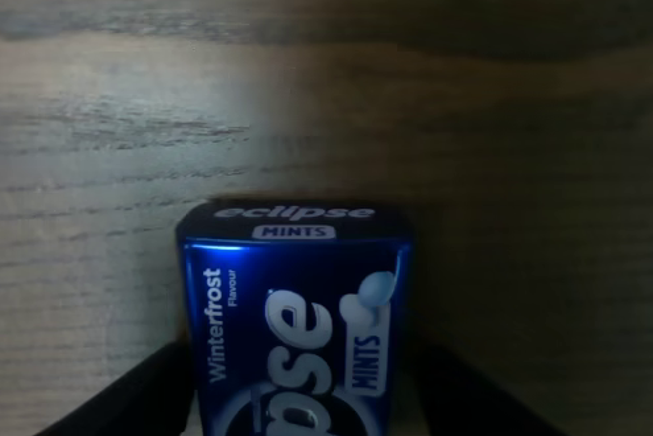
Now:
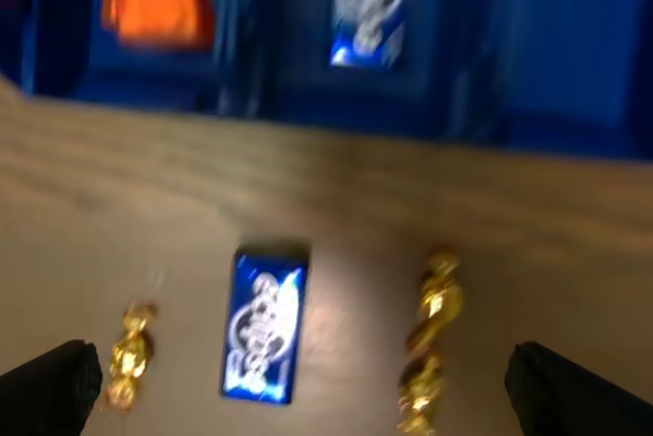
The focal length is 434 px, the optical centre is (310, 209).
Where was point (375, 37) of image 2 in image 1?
out of view
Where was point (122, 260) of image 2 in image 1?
out of view
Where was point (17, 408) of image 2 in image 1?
on the gripper
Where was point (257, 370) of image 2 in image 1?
out of view
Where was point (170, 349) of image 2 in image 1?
out of view
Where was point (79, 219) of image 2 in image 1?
out of view
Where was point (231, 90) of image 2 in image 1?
out of view
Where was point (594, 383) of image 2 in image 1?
on the gripper
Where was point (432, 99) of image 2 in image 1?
out of view
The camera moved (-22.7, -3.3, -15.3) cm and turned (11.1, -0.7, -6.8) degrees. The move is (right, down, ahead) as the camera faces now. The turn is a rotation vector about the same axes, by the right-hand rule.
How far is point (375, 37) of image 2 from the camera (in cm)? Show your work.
Match in image 1: out of view, so can't triangulate
Depth ~ 20.6 cm
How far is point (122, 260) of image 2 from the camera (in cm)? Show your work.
Match in image 1: out of view, so can't triangulate
Depth ~ 24.4 cm
